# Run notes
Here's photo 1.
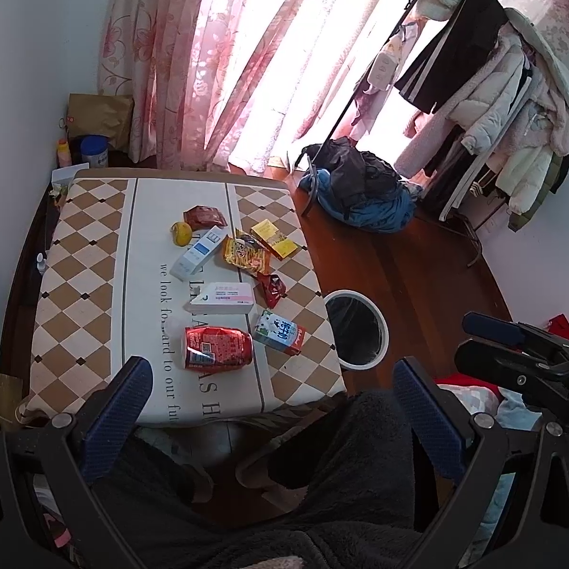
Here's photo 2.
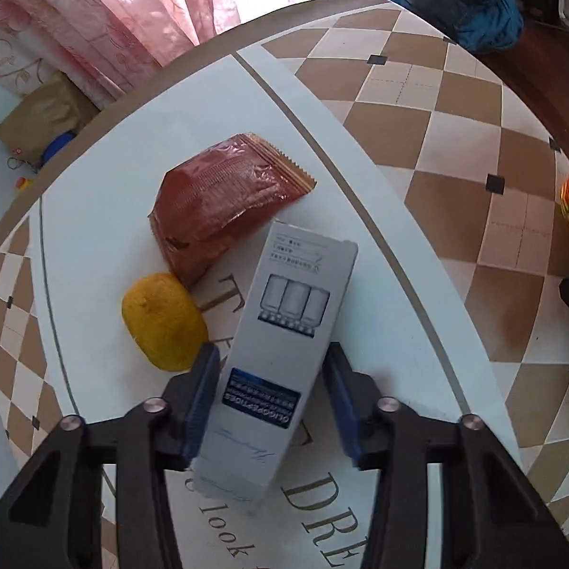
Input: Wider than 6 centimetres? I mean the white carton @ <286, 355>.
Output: No
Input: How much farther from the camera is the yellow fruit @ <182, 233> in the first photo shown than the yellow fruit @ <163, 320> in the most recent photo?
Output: 43.2 centimetres
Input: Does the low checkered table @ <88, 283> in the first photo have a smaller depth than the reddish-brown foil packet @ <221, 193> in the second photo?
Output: No
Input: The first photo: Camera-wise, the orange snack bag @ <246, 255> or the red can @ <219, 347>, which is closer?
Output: The red can
